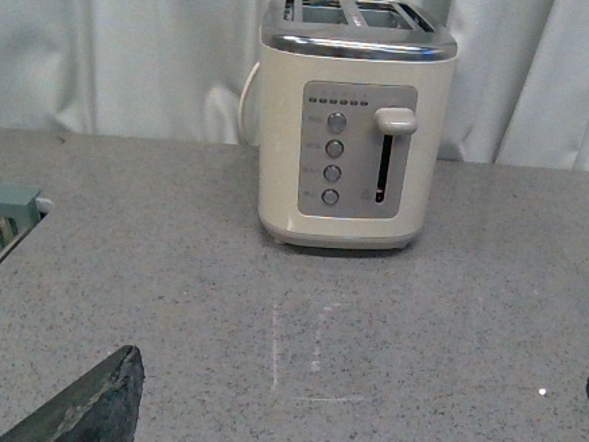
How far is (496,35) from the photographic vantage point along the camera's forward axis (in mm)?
624

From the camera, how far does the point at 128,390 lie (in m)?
0.09

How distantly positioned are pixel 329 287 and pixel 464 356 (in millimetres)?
123

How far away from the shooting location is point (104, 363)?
0.295ft

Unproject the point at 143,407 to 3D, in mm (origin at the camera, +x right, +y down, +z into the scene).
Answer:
(-93, 115, 325)

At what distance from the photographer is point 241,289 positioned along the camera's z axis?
439 mm

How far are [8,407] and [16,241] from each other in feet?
0.94

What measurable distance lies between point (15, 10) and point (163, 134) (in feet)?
0.70

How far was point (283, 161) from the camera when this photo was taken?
17.31 inches

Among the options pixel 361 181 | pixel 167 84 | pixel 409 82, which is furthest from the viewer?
pixel 167 84

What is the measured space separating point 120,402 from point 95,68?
67.5 cm

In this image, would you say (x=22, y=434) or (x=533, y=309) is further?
(x=533, y=309)

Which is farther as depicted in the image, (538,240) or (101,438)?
(538,240)

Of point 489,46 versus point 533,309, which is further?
point 489,46

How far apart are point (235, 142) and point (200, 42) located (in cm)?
12.9

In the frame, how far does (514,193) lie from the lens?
2.092ft

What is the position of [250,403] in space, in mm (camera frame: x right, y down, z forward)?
(-28, 115, 331)

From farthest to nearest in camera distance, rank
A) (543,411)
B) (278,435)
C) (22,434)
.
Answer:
(543,411)
(278,435)
(22,434)

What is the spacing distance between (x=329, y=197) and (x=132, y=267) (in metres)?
0.18

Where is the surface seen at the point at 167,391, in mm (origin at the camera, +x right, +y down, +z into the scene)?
(-81, 109, 337)

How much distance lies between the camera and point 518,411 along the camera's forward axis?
1.095 ft

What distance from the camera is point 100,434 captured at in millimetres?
81

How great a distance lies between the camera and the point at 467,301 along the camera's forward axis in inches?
17.26
